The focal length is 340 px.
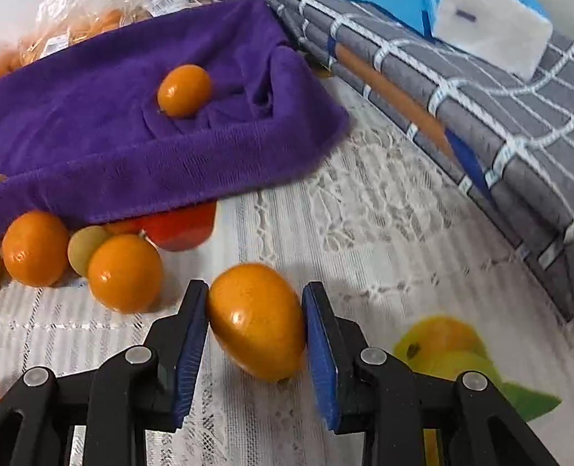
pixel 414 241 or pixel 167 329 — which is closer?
pixel 167 329

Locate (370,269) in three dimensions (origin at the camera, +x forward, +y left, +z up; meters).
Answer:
(0.138, -0.034, -0.015)

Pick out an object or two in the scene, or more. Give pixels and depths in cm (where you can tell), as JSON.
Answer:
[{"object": "purple towel", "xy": [116, 137], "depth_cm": 19.6}, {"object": "folded grey checked cushion", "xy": [555, 160]}, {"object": "lace-patterned tablecloth", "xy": [388, 226]}, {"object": "pale yellowish fruit", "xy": [85, 249], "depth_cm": 13.5}, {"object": "blue tissue pack", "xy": [483, 4], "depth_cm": 15.8}]

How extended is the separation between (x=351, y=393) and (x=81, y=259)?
0.127 m

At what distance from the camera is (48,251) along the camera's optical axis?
0.133 metres

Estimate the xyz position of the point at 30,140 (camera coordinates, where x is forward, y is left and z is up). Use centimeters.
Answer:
(21.8, 21.2, 7.3)

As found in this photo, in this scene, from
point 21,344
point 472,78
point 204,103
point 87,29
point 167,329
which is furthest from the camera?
point 87,29

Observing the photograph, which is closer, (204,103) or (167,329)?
(167,329)

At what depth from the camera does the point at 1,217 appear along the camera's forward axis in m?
0.148

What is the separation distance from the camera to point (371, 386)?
7.3 centimetres

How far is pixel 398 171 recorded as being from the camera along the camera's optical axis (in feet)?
0.544

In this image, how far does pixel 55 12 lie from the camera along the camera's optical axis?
1.012 ft

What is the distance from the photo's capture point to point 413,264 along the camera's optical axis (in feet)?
0.448

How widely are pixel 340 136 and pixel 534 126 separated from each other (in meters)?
0.115

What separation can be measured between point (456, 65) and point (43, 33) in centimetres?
48.0

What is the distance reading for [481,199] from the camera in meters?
0.141

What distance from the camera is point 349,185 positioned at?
0.539 ft

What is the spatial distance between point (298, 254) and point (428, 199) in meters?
0.068
